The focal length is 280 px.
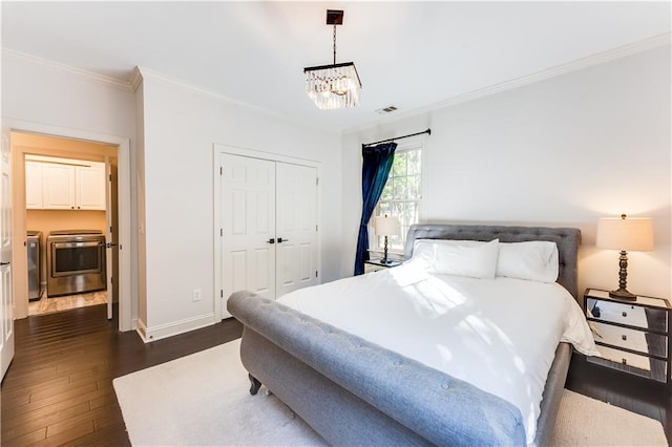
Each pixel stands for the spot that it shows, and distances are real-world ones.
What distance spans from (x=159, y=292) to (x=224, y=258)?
75 cm

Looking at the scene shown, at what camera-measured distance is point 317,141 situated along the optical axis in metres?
4.43

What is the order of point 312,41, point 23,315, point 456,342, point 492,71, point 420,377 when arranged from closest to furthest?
point 420,377 → point 456,342 → point 312,41 → point 492,71 → point 23,315

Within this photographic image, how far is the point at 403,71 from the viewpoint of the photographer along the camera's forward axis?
277 cm

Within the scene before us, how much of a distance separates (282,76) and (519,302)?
2851mm

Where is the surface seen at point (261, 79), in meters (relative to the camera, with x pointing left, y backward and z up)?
(0.77, -2.92, 1.50)

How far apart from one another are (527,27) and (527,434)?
2589 millimetres

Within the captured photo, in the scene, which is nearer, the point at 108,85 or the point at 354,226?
the point at 108,85

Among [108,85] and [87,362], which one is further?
[108,85]

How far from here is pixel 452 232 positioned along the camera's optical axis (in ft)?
10.8

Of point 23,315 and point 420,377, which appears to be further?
point 23,315

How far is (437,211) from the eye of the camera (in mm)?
3619

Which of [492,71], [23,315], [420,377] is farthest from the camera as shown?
[23,315]

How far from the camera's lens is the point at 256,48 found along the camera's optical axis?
2.39m

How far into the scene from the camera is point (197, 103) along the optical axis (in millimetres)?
3115

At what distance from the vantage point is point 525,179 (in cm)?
294

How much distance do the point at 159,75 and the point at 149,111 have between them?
1.24 feet

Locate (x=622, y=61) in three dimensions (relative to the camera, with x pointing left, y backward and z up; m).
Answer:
(-2.45, -2.41, 1.39)

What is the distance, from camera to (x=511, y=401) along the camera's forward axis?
103 cm

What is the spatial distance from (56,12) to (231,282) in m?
2.76

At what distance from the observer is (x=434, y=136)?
3.63 m

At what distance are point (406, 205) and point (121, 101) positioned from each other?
3586 mm

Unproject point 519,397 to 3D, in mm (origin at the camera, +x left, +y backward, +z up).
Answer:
(-686, -1056, -650)
